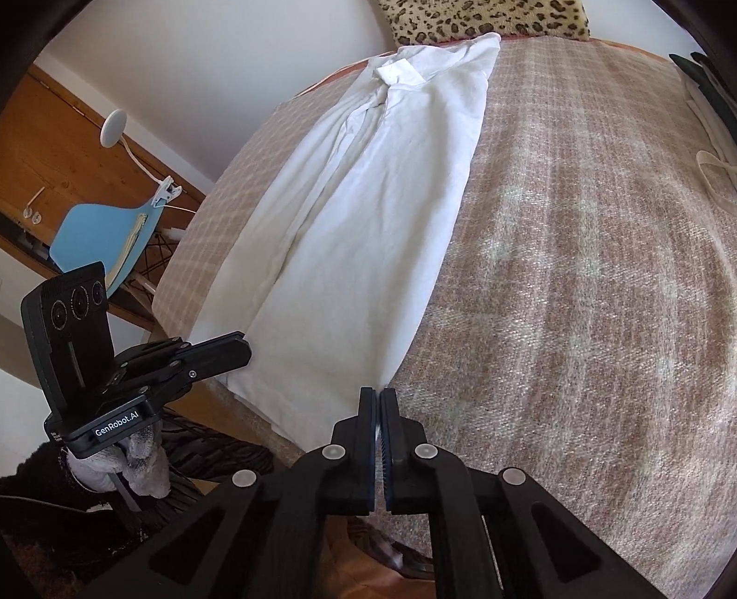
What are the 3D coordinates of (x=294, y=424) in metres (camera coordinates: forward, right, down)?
(0.153, -0.044, 0.073)

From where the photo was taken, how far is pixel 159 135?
1106 mm

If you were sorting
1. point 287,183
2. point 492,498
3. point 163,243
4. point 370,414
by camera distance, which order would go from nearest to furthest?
1. point 492,498
2. point 370,414
3. point 287,183
4. point 163,243

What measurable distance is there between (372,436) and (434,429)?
0.139ft

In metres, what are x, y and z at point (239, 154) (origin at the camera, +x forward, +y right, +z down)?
(0.554, -0.298, -0.341)

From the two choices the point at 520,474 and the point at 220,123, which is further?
the point at 220,123

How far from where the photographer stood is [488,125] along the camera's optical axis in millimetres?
173

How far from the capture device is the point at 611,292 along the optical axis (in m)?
0.096

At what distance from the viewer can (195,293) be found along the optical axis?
33.0cm

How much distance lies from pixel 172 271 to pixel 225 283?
295 millimetres

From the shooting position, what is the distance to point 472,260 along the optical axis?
0.471ft

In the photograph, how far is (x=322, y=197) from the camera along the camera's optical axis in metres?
0.224

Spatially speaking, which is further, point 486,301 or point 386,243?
point 386,243

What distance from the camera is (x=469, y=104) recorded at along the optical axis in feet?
0.589

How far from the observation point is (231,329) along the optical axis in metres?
0.229

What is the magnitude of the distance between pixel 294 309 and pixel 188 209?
5.654 feet

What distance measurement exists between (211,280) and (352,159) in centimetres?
21.8

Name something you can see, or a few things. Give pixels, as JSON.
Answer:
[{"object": "blue chair", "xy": [105, 235]}]
